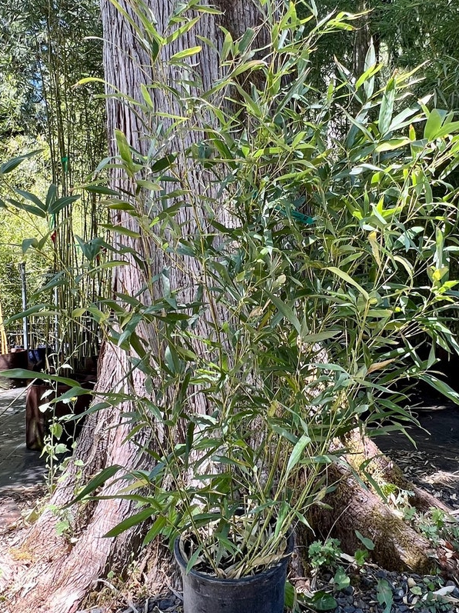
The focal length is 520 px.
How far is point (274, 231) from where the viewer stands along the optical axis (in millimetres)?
998

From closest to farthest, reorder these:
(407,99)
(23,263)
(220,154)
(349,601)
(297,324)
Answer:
(297,324)
(220,154)
(349,601)
(407,99)
(23,263)

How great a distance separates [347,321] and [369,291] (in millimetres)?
241

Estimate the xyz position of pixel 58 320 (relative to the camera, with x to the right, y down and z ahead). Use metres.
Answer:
(-0.96, 0.07, 3.00)

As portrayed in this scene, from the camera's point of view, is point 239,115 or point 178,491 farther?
point 239,115

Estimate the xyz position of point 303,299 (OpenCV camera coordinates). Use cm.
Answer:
(15, -2, 107)

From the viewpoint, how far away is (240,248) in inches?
38.1

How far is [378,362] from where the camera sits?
0.97 m

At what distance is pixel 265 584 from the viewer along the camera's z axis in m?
1.10

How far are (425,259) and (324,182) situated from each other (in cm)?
26

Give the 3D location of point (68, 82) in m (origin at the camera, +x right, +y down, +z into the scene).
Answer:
(-0.88, -1.23, 2.83)

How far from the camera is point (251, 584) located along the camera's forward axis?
108 cm

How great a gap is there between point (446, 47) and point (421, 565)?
209 cm

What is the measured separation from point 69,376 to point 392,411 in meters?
2.13

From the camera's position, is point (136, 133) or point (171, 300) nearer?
point (171, 300)

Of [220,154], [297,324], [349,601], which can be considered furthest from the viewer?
[349,601]

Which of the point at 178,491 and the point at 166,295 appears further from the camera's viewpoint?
the point at 178,491

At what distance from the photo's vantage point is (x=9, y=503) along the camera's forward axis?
7.20 ft

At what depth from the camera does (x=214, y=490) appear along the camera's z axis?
1.13 m

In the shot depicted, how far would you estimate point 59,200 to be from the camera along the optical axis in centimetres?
84

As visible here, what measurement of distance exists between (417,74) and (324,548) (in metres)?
2.08

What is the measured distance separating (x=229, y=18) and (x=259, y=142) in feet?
2.68

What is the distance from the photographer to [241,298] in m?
0.93
